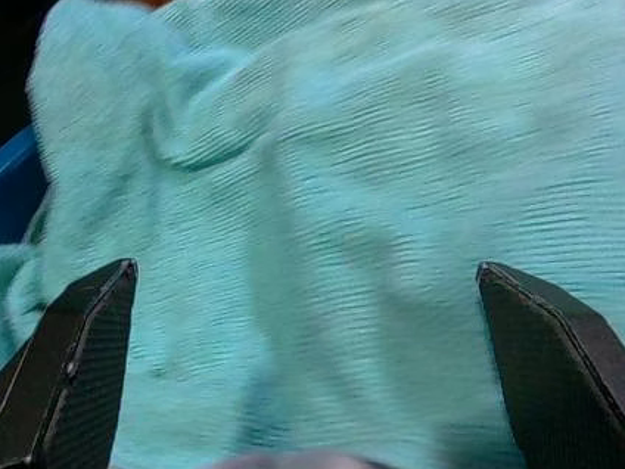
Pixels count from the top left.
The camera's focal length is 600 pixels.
Q1. Depth reading at pixel x=602, y=174?
A1. ~13.0cm

Q2. What's the straight distance from pixel x=602, y=174 over to pixel x=285, y=8?
A2. ~15.0cm

Q3. Which of pixel x=254, y=108 or pixel x=342, y=366 is the shorter distance from the camera?
A3. Pixel x=342, y=366

Q4. What depth does the camera see pixel x=171, y=412 at?
A4. ~19.2cm

Q5. Next: pixel x=469, y=81 or pixel x=621, y=385, which is closer to the camera?
A5. Pixel x=621, y=385

Q6. Where along the depth axis is pixel x=285, y=8, counting from the camera?
A6. ~23.6cm

Q7. Roughly how far is pixel x=171, y=412 from pixel x=254, y=108 in the actual scene?
A7. ~10.9cm

